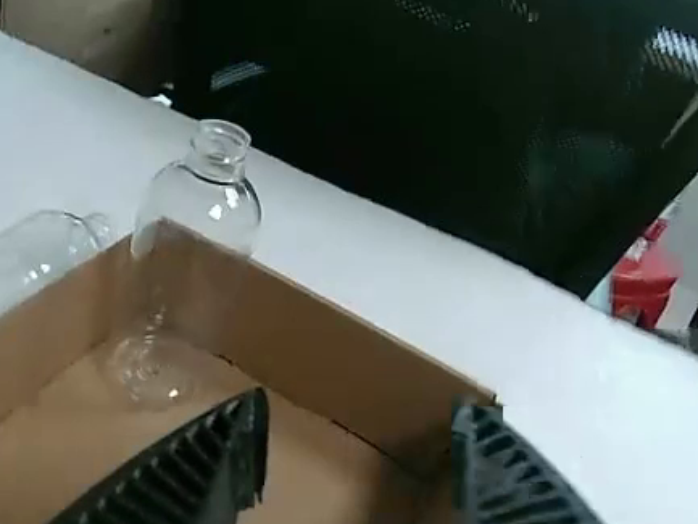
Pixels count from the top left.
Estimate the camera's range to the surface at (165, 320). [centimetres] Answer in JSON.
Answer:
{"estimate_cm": 25.7}
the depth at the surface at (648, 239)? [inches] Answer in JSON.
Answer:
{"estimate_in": 52.2}
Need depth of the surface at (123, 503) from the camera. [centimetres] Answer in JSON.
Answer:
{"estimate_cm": 9.7}
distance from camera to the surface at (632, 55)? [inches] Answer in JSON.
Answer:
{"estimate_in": 19.0}
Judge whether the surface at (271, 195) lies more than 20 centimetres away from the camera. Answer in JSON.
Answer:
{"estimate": true}
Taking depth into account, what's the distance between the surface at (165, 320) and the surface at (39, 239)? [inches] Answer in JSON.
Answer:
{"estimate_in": 4.5}
